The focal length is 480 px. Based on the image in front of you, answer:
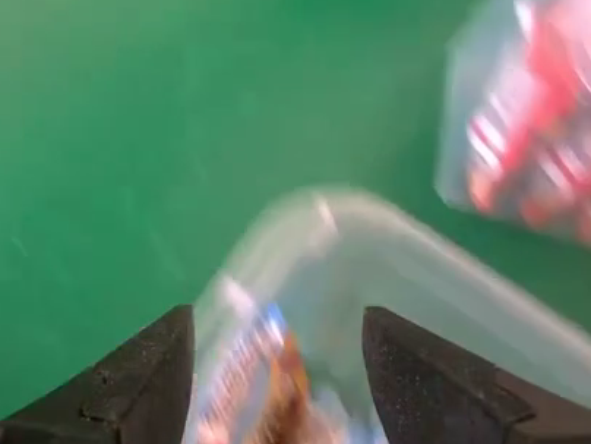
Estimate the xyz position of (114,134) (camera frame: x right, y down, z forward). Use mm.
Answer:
(-115, -56, 292)

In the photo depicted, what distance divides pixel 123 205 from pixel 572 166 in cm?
26.5

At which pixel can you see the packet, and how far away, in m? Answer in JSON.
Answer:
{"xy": [255, 413], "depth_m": 0.162}

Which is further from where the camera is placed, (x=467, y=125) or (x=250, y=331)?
(x=467, y=125)

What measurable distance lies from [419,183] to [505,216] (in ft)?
0.193

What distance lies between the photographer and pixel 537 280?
1.137ft

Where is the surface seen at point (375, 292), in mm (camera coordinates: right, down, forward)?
(49, 45, 309)

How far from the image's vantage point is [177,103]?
0.312 metres

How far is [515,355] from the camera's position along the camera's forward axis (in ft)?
1.058

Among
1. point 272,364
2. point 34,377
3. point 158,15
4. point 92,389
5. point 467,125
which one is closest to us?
point 92,389

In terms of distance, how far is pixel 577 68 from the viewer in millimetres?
263

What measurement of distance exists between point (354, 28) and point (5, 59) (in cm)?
25.0

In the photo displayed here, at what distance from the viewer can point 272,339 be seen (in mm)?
169

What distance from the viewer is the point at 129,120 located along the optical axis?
29.8 centimetres

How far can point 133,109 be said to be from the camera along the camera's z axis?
0.301 metres

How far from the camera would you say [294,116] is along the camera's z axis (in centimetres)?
33.4

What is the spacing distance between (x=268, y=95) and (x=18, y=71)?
0.540ft

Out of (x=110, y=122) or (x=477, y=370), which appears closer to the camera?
(x=477, y=370)
